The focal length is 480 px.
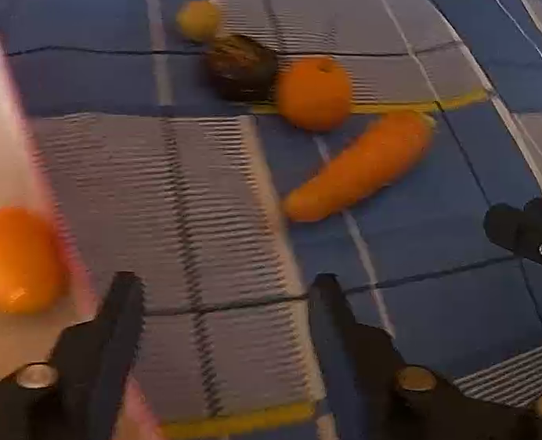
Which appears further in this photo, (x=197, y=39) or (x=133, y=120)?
(x=197, y=39)

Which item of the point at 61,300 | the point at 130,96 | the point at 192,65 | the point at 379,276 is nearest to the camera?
the point at 61,300

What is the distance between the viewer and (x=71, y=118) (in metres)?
0.22

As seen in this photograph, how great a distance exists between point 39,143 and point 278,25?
17.2 cm

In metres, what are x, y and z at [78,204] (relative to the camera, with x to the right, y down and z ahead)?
(-0.083, -0.005, 0.197)

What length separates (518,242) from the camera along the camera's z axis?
19.3 cm

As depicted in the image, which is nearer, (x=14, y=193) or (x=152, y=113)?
(x=14, y=193)

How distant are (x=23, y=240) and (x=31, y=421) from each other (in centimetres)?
10.0

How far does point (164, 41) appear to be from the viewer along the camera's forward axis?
0.27 meters

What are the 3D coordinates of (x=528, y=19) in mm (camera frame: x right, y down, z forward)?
(262, -187, 399)

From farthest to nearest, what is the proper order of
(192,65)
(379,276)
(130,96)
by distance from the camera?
1. (192,65)
2. (130,96)
3. (379,276)

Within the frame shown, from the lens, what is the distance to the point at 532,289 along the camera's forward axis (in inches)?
9.15

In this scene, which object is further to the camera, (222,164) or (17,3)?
(17,3)

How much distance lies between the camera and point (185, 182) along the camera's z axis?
0.22 m

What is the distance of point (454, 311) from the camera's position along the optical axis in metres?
0.21

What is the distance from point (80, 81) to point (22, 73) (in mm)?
34

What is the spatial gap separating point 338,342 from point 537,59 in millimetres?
389

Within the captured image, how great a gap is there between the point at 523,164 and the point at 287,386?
0.21 meters

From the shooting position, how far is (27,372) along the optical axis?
7.6 cm

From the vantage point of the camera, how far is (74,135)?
214mm

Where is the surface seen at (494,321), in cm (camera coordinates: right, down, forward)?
(11.0, 5.2, 21.7)

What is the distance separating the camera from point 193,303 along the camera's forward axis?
0.19m

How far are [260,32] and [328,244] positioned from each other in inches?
5.93
